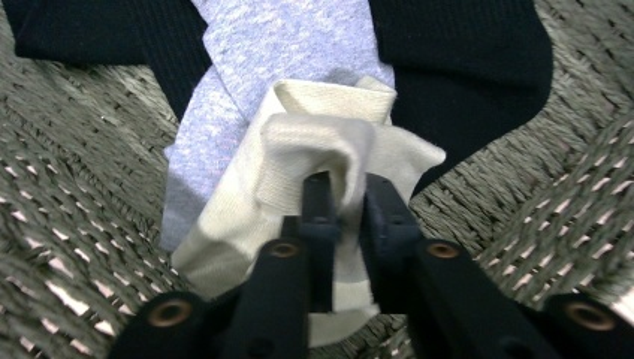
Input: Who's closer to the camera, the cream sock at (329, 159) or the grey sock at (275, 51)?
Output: It's the cream sock.
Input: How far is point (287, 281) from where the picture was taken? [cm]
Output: That's 6.1cm.
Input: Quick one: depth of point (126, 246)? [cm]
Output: Close to 14.4cm.
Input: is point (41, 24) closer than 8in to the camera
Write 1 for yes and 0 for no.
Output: 1
